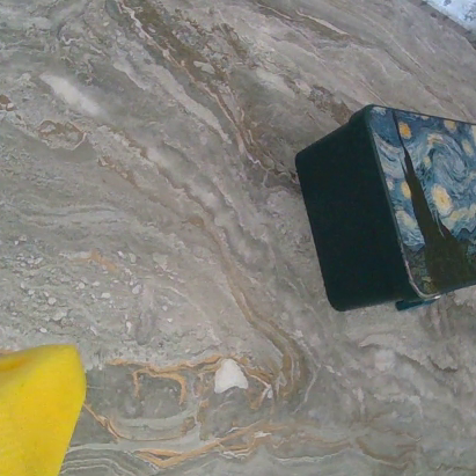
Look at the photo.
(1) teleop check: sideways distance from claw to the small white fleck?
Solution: Left 4.1 centimeters
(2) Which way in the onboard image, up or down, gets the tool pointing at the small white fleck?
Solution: Down
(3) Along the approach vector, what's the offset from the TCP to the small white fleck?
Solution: 11.8 centimeters
